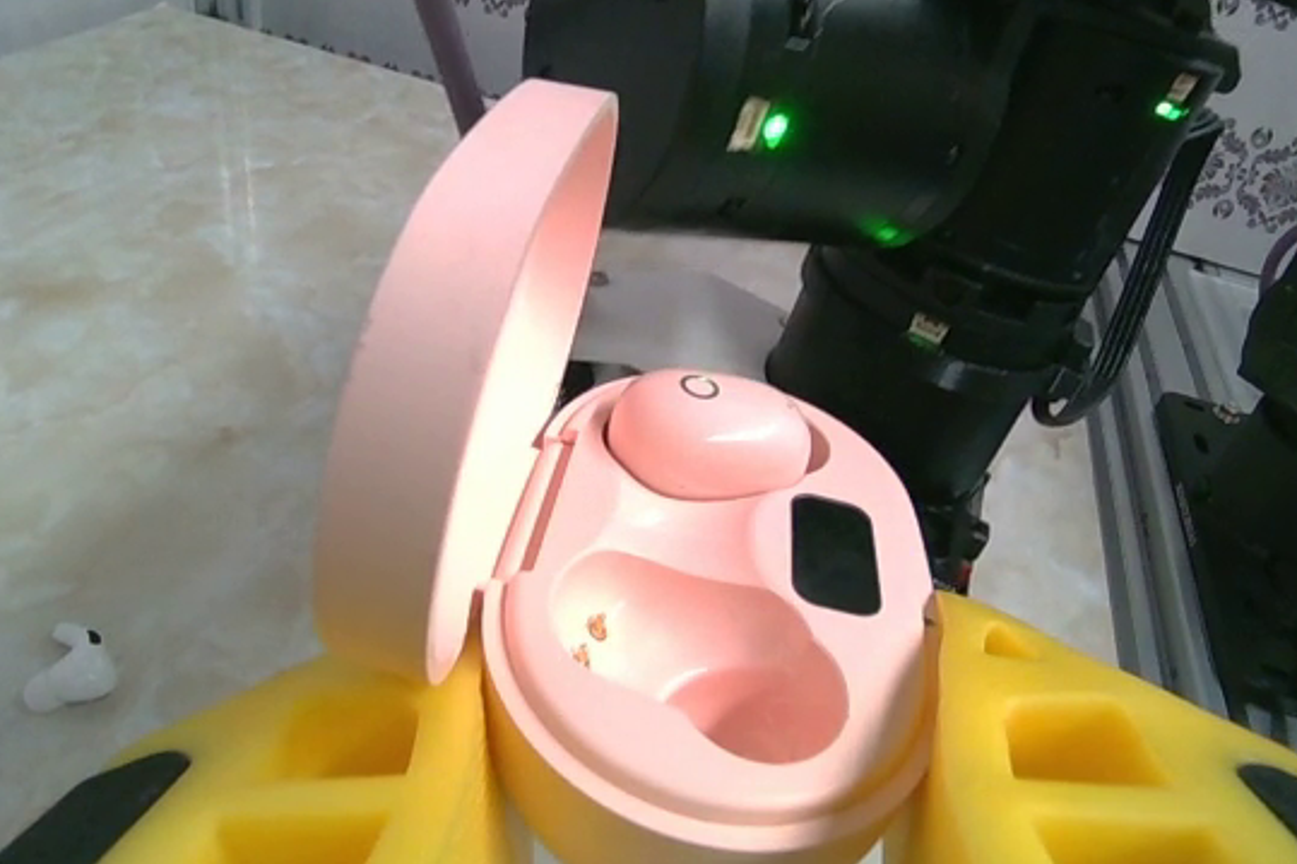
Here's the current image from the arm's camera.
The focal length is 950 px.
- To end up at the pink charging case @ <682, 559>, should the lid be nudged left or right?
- Right.
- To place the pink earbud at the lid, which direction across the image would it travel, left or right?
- Left.
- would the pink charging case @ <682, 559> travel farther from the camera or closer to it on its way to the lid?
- Closer.
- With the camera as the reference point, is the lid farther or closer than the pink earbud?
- Closer.
